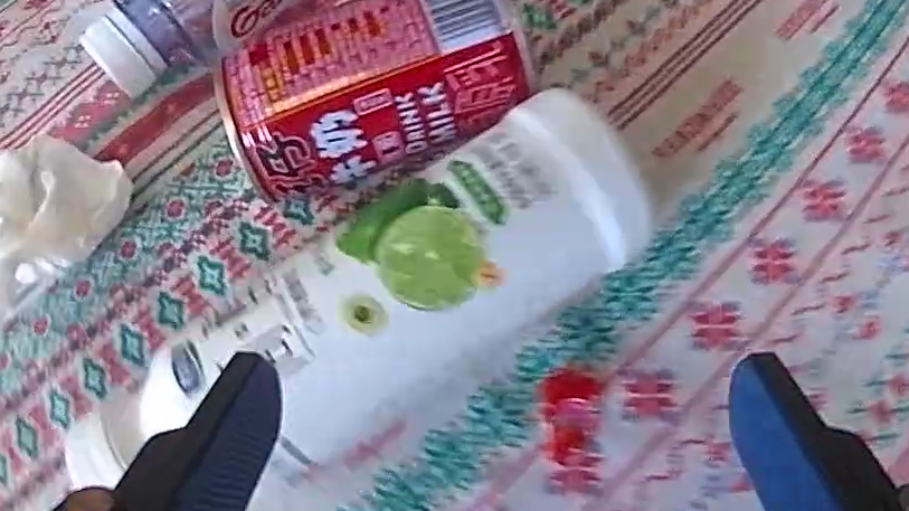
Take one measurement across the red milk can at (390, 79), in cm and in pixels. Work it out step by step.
Real span: about 7.9 cm
Edges: (229, 141), (520, 30)
Span in the image = sqrt((520 - 229)^2 + (141 - 30)^2) = 311 px
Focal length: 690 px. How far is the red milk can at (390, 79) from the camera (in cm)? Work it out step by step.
Depth = focal length * real span / span in the image = 690 * 7.9 / 311 = 17.5 cm
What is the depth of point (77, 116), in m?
0.217
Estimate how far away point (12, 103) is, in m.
0.223
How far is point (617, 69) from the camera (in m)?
0.213
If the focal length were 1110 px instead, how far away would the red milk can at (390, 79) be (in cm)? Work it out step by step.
Depth = focal length * real span / span in the image = 1110 * 7.9 / 311 = 28.2 cm
